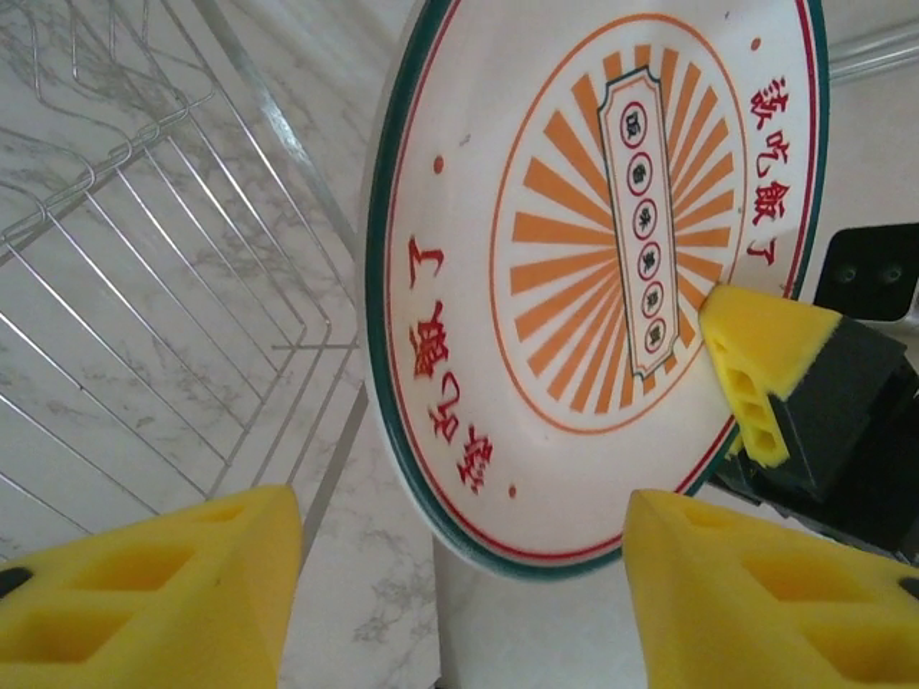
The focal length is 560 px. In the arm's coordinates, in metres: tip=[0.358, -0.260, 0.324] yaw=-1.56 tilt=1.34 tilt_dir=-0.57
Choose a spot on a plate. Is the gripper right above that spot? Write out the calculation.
Plate: pixel (589, 161)
Spot straight below the gripper: left of the image
Offset right in the image ≈ 0.018 m
Offset up in the image ≈ 0.085 m
Image right, in the arm's axes = (cos(yaw), sin(yaw)) = (cos(-1.56), sin(-1.56)) = (0.011, -1.000)
Image up, in the arm's axes = (-sin(yaw), cos(yaw)) = (1.000, 0.011)
Move = offset right × image right + offset up × image up = 0.018 × (0.011, -1.000) + 0.085 × (1.000, 0.011) = (0.085, -0.017) m
Goal = tip + move = (0.358, -0.260) + (0.085, -0.017) = (0.443, -0.277) m
Length of the move = √(0.085² + (-0.017)²) = 0.087 m
Lined up (within 0.02 m)? 0.087 ≥ 0.02, so no
